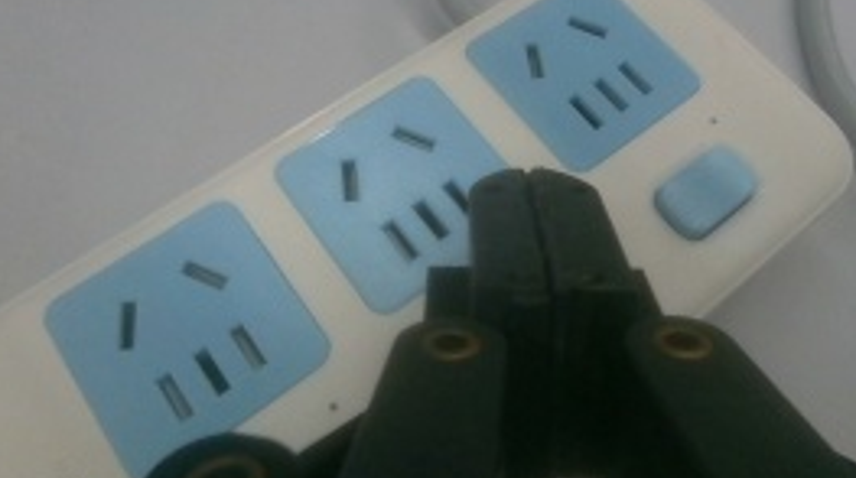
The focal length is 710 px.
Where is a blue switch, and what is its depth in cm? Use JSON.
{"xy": [704, 193], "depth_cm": 12.5}
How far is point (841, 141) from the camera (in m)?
0.133
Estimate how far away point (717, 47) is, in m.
0.139
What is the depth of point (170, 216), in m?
0.119
